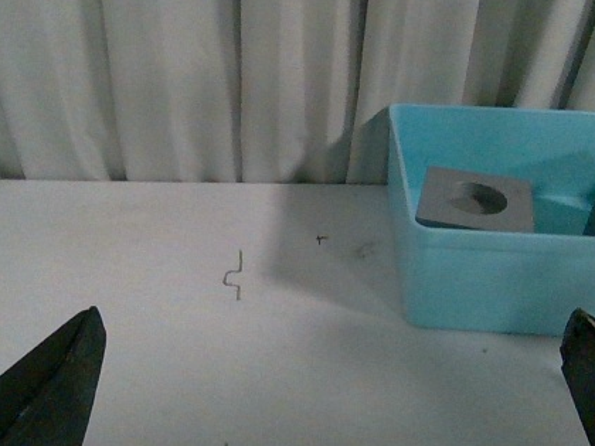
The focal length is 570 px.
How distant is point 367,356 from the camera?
44.6 centimetres

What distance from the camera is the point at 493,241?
409mm

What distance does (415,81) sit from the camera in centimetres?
57.9

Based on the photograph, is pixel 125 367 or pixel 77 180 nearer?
pixel 125 367

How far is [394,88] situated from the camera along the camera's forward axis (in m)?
0.578

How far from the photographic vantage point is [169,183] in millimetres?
653

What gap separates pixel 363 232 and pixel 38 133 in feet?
1.197

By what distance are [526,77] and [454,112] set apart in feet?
0.261

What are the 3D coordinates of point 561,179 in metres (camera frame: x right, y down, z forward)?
(0.290, -0.049, 0.632)

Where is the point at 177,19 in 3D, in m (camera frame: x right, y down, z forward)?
(-0.116, -0.197, 0.532)

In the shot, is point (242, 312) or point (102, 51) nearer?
point (242, 312)

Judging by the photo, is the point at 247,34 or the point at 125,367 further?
the point at 247,34

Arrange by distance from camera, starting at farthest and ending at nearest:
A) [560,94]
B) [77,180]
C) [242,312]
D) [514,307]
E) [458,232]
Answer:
[77,180]
[560,94]
[242,312]
[514,307]
[458,232]

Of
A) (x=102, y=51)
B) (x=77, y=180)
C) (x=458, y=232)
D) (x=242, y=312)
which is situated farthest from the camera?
(x=77, y=180)

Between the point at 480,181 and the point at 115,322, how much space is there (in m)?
0.335

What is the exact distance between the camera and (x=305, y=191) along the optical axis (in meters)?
0.643

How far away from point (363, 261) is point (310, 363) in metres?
0.136

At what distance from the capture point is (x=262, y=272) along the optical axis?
20.66 inches

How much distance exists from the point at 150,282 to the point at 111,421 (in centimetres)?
14.7

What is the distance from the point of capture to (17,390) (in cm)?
7.6

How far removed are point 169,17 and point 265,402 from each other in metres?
0.362

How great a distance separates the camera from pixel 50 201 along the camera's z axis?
2.007ft

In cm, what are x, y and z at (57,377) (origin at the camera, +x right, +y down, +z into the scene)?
(-3.5, 2.2, 8.1)
